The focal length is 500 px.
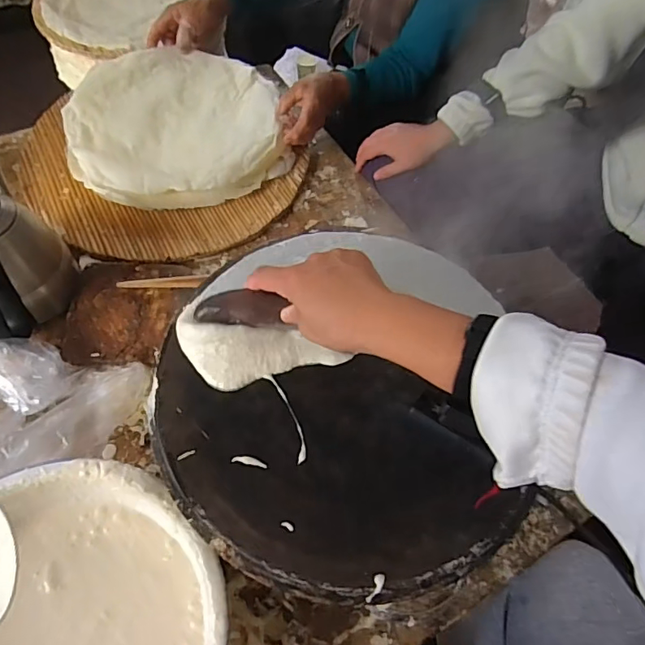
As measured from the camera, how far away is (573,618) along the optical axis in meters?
0.483

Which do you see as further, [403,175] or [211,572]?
[403,175]

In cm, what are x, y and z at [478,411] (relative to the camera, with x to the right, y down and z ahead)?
(10.2, 5.8, 32.6)

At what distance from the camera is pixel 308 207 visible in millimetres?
788

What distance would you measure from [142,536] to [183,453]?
122 mm

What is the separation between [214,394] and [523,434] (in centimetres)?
27.4

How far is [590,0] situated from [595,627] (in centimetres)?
71.7

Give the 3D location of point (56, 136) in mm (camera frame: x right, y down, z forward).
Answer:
(-432, -301, 813)

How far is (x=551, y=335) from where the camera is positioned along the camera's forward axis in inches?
12.52

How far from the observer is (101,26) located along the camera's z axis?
3.204ft

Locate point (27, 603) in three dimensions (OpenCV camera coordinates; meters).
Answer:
(-0.270, 0.257, 0.458)

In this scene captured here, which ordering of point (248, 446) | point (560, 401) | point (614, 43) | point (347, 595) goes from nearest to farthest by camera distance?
point (560, 401) < point (347, 595) < point (248, 446) < point (614, 43)

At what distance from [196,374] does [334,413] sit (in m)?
0.136

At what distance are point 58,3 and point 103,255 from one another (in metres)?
0.654

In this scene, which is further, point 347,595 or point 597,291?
point 597,291

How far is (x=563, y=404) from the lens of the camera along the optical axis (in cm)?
29.2

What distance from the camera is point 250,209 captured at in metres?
0.758

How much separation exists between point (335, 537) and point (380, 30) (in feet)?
3.032

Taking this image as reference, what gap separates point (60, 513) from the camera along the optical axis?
19.44 inches

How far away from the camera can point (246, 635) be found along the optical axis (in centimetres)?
48.4

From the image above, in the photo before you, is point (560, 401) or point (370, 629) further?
point (370, 629)

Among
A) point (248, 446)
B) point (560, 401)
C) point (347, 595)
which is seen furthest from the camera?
point (248, 446)

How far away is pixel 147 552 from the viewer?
0.484m
